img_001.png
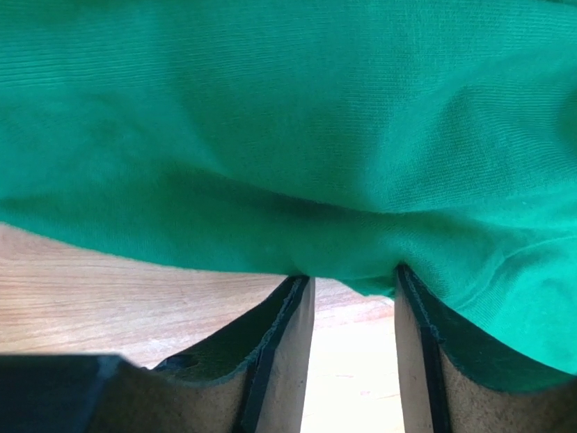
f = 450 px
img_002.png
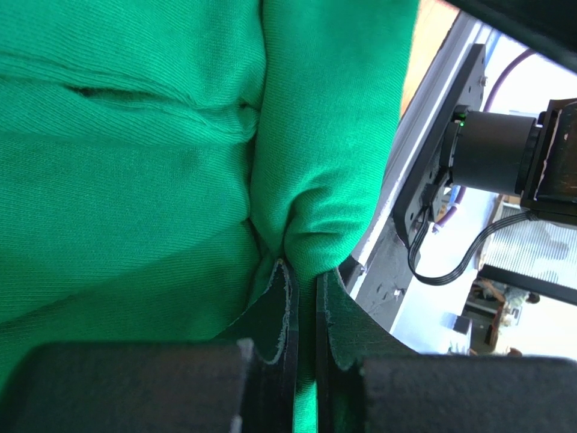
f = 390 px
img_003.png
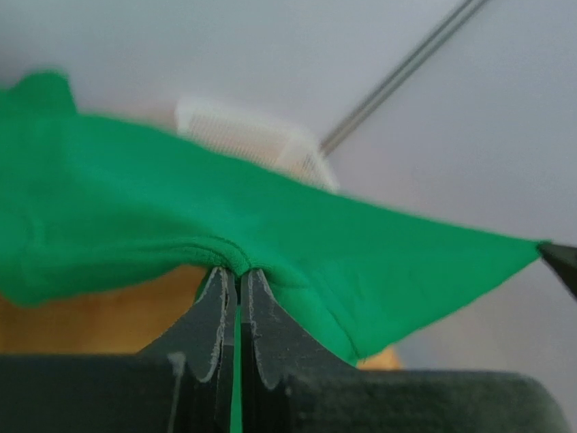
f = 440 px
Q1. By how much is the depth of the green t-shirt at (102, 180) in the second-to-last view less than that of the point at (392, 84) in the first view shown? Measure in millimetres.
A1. 26 millimeters

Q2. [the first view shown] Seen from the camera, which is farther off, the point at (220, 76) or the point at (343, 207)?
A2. the point at (343, 207)

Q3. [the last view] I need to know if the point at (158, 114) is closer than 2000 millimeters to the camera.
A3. yes

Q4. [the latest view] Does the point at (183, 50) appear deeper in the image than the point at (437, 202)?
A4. no

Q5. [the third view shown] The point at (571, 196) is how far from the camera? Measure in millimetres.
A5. 754 millimeters

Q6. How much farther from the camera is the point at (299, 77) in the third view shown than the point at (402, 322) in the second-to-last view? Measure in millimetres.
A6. 489 millimeters

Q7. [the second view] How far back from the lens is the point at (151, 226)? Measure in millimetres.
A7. 112 millimeters

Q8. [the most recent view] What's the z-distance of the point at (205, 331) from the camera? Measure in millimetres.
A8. 86 millimeters

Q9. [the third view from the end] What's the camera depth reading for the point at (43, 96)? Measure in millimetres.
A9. 117 millimeters

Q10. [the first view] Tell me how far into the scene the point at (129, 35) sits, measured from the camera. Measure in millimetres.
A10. 112 millimeters

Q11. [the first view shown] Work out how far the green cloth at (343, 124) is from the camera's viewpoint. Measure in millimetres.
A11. 130 millimeters

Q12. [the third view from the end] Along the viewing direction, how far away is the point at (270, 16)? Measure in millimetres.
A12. 115 millimeters

